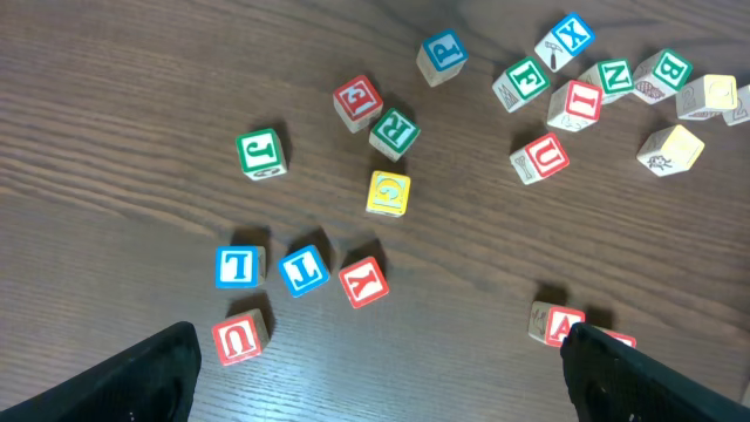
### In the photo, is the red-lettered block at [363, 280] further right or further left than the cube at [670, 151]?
Left

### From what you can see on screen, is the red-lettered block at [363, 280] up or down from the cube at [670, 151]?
Down

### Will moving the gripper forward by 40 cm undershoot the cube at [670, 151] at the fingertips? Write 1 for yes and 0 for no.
0

